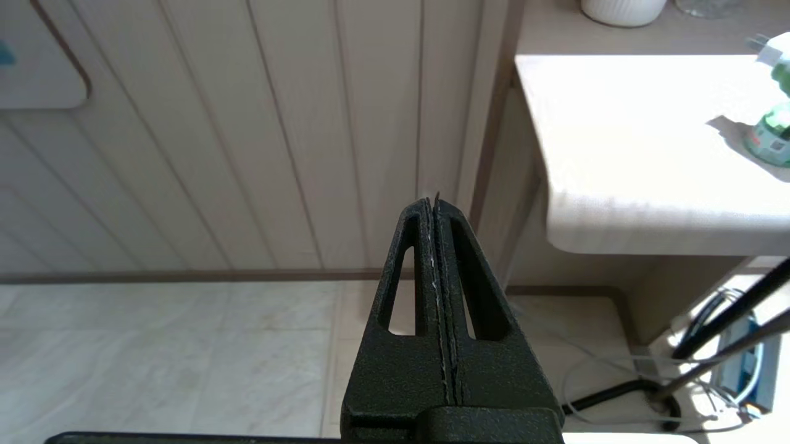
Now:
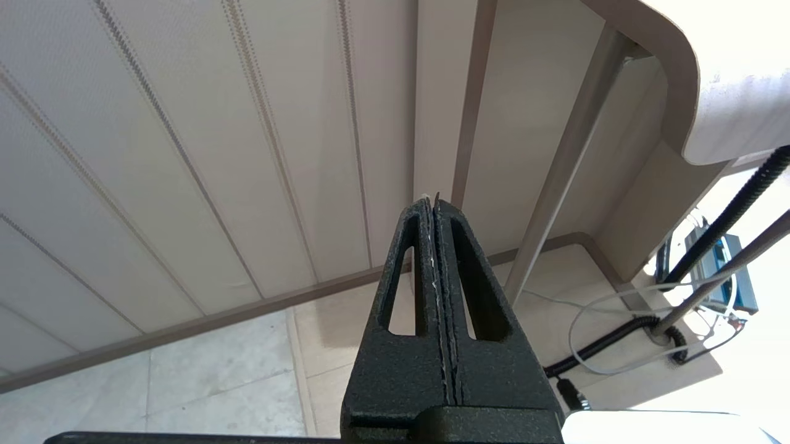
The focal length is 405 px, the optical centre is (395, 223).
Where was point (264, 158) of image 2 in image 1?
[345, 163]
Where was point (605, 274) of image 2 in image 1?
[625, 331]
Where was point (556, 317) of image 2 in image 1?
[563, 356]
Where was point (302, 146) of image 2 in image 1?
[374, 160]
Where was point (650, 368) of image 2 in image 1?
[637, 428]
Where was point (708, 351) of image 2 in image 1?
[705, 432]
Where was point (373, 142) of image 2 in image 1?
[431, 169]
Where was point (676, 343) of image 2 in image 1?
[672, 413]
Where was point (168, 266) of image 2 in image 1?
[261, 224]
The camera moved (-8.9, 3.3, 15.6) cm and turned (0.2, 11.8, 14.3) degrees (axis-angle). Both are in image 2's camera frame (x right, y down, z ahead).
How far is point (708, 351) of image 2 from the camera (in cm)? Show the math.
Same point in image 1: (705, 432)
Lens distortion: small
Without the rotation = (705, 432) rotated by (-0.2, -11.8, -14.3) degrees = (625, 344)
Shift in x = 625 - 708 = -83 px
Pixels from centre = 625 - 395 = 230 px
Depth = (focal length × move right - pixels from centre × move ahead) / shift = (405 × (-8.9) - 230 × 15.6) / (-83) = (-3604.5 - 3588) / (-83) = -7192.5 / (-83) = 86.7 cm
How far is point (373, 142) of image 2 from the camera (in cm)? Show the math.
Same point in image 1: (431, 169)
Lens distortion: small
Without the rotation = (431, 169) rotated by (-0.2, -11.8, -14.3) degrees = (334, 173)
Shift in x = 334 - 373 = -39 px
Pixels from centre = 334 - 395 = -61 px
Depth = (focal length × move right - pixels from centre × move ahead) / shift = (405 × (-8.9) - (-61) × 15.6) / (-39) = (-3604.5 - (-951.6)) / (-39) = -2652.9 / (-39) = 68.0 cm
